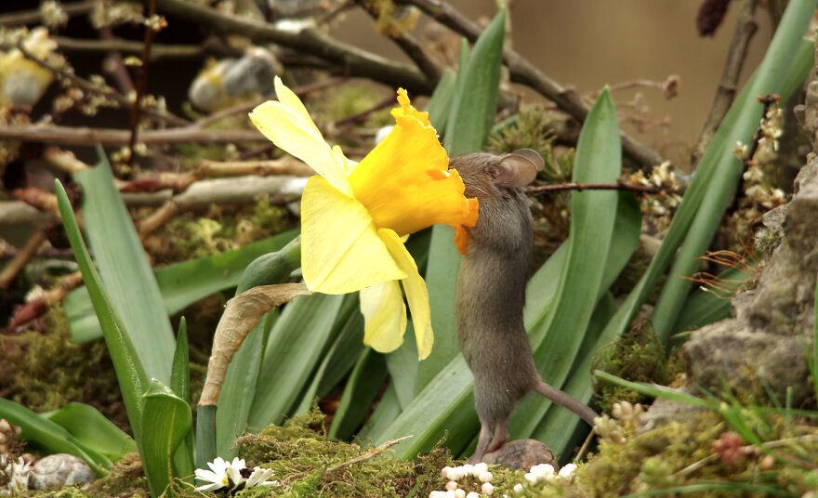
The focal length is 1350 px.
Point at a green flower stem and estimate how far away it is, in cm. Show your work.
Location: (248, 280)
Edges: (196, 465), (296, 237)
Size in the image = sqrt((296 - 196)**2 + (465 - 237)**2) = 249 px
Physical size ~ 8.6 cm
Distance = focal length * physical size / size in the image = 1350 * 8.6 / 249 = 46.6 cm
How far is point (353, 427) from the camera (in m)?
0.58
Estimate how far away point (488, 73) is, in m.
0.62
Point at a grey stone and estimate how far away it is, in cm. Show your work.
Location: (522, 455)
Edges: (483, 456), (553, 454)
Size in the image = sqrt((553 - 483)**2 + (456 - 454)**2) = 70 px
Physical size ~ 2.5 cm
Distance = focal length * physical size / size in the image = 1350 * 2.5 / 70 = 48.2 cm
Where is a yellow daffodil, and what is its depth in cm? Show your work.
Location: (370, 214)
Edges: (278, 80), (426, 356)
Size in the image = sqrt((426 - 278)**2 + (356 - 80)**2) = 313 px
Physical size ~ 10.4 cm
Distance = focal length * physical size / size in the image = 1350 * 10.4 / 313 = 44.9 cm
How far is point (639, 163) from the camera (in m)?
0.69
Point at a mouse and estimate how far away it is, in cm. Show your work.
Location: (499, 294)
Edges: (494, 154), (505, 441)
Size in the image = sqrt((505 - 494)**2 + (441 - 154)**2) = 287 px
Physical size ~ 10.7 cm
Distance = focal length * physical size / size in the image = 1350 * 10.7 / 287 = 50.3 cm
